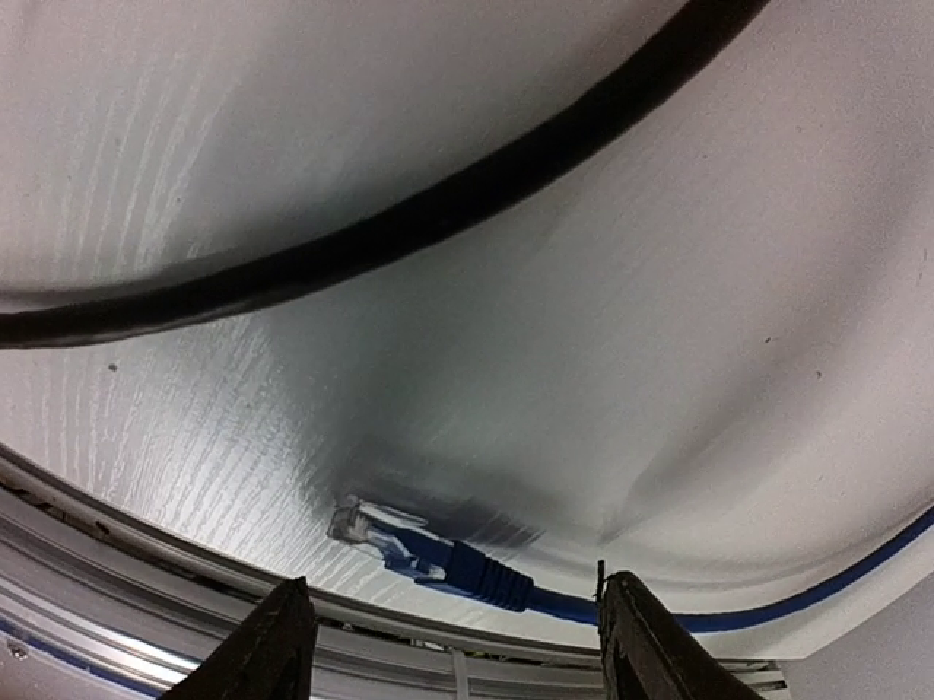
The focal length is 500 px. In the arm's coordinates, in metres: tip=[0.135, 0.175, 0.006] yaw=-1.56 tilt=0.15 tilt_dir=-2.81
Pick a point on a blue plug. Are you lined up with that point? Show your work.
Blue plug: at (416, 544)
Going straight down, the gripper lands at: (452, 599)
Error right in the picture ≈ -0.006 m
Error up in the picture ≈ 0.015 m
Picture right, in the arm's axes = (cos(yaw), sin(yaw)) = (cos(-1.56), sin(-1.56)) = (0.011, -1.000)
Picture up, in the arm's axes = (-sin(yaw), cos(yaw)) = (1.000, 0.011)
Move = error right * picture right + error up * picture up = -0.006 * (0.011, -1.000) + 0.015 * (1.000, 0.011) = (0.015, 0.006) m
New position = tip + move = (0.135, 0.175) + (0.015, 0.006) = (0.150, 0.181) m
Distance to move = sqrt(0.015^2 + 0.006^2) = 0.016 m
Lined up (within 0.02 m)? 0.016 < 0.02, so yes
